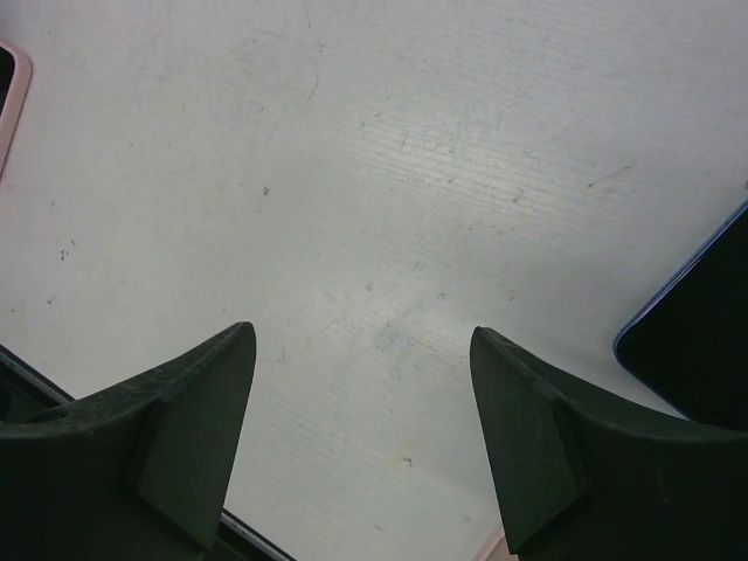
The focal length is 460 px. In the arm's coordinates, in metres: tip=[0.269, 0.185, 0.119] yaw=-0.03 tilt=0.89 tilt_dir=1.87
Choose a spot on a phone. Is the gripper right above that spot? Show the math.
Phone: at (684, 345)
Spot straight below the gripper: (441, 304)
Gap right in the image ≈ 0.115 m
Gap up in the image ≈ -0.014 m
Image right, in the arm's axes = (cos(yaw), sin(yaw)) = (cos(-0.03), sin(-0.03)) = (1.000, -0.030)
Image up, in the arm's axes = (-sin(yaw), cos(yaw)) = (0.030, 1.000)
Move = gap right × image right + gap up × image up = 0.115 × (1.000, -0.030) + (-0.014) × (0.030, 1.000) = (0.115, -0.017) m
New position = tip + move = (0.269, 0.185) + (0.115, -0.017) = (0.384, 0.168) m
Length of the move = √(0.115² + (-0.017)²) = 0.116 m
Lined up (within 0.02 m)? 0.116 ≥ 0.02, so no
